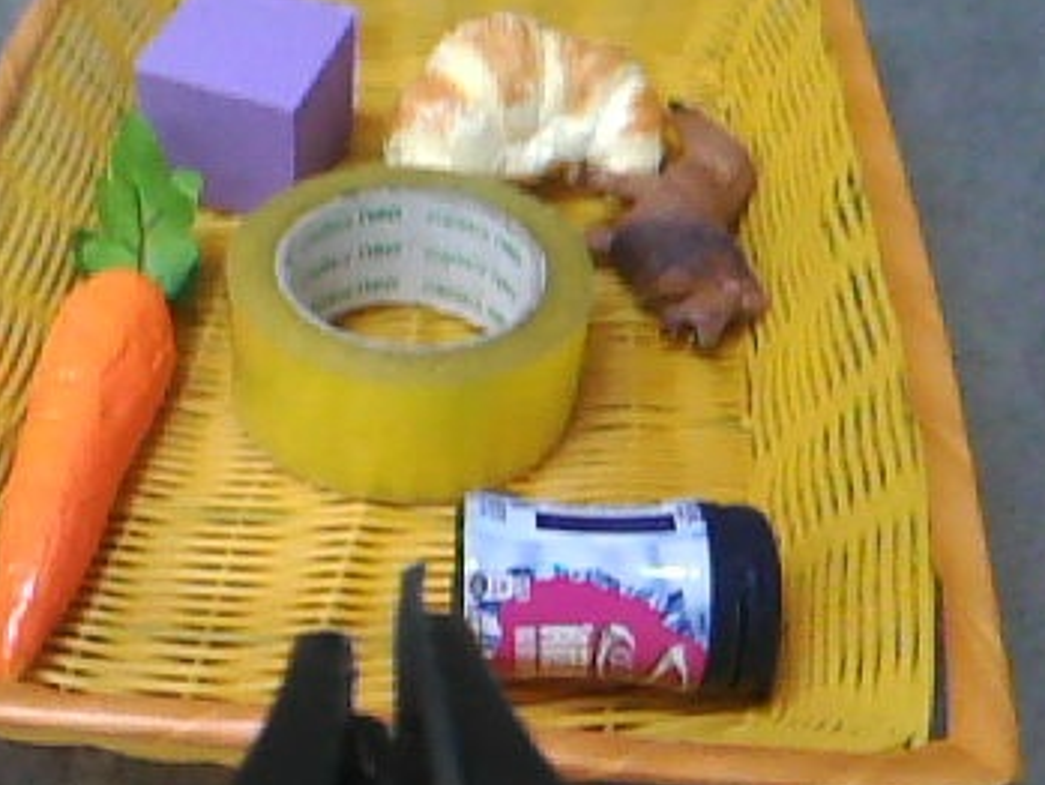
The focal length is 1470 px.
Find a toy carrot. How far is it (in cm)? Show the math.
Pixel: (106, 364)
Opposite edges: (32, 385), (150, 426)
Size in pixels = √((150 − 32)² + (426 − 385)²) = 125 px
Actual size ≈ 3.7 cm
Distance = focal length × actual size / size in pixels = 1470 × 3.7 / 125 = 43.5 cm
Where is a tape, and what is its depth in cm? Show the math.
Pixel: (378, 417)
Opposite edges: (232, 334), (585, 334)
Size in pixels = 585 − 232 = 353 px
Actual size ≈ 10.1 cm
Distance = focal length × actual size / size in pixels = 1470 × 10.1 / 353 = 42.1 cm
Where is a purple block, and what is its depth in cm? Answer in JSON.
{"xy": [244, 79], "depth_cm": 49.7}
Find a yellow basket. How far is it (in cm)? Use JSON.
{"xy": [824, 414], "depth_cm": 42.1}
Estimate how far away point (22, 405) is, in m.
0.447
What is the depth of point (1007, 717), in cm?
31.4
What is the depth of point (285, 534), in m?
0.428
